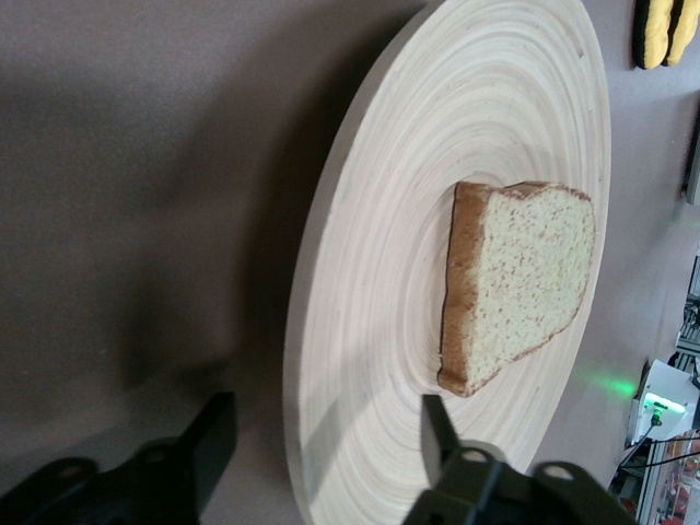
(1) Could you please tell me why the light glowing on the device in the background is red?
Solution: The light glowing on the device is actually green, not red.
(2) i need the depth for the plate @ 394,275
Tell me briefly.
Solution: 194 mm.
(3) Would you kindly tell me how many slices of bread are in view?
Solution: There is one slice of bread in view.
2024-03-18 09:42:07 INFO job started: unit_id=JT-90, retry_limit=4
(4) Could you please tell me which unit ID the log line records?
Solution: The log line records the unit ID as JT-90.
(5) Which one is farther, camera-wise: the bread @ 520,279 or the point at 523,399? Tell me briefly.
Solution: The point at 523,399 sits farther back.
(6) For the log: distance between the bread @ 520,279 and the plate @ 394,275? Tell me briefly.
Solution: I'd say 100 mm.
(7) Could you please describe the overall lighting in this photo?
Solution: Dim, with soft shadows.
